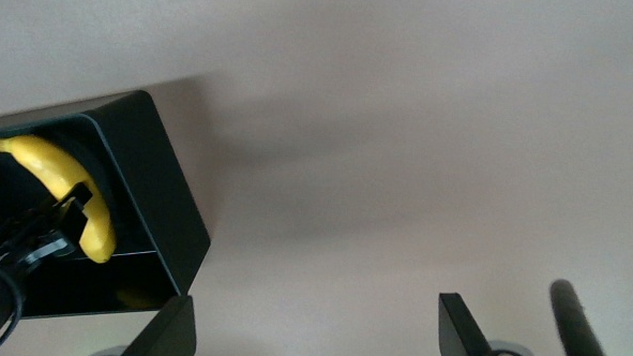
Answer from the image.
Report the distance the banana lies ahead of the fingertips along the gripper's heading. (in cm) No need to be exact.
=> 27 cm
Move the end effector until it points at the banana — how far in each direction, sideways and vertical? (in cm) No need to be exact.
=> 29 cm to the left, then 1 cm up
